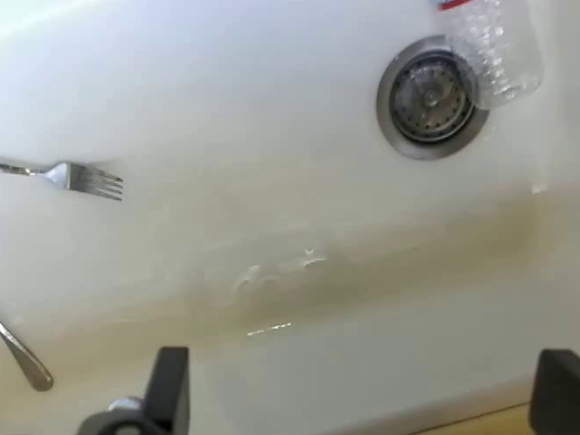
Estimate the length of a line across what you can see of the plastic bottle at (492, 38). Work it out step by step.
Real size ≈ 7.1 cm
Edges: (453, 49), (533, 27)
Size in the image = √((533 − 453)² + (49 − 27)²) = 83 px
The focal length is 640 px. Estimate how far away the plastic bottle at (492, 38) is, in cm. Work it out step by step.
Depth = focal length × real size / size in the image = 640 × 7.1 / 83 = 54.7 cm
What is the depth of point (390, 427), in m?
0.56
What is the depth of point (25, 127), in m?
0.61
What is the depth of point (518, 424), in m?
0.55
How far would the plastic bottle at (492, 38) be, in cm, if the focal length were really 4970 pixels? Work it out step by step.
Depth = focal length × real size / size in the image = 4970 × 7.1 / 83 = 425.1 cm
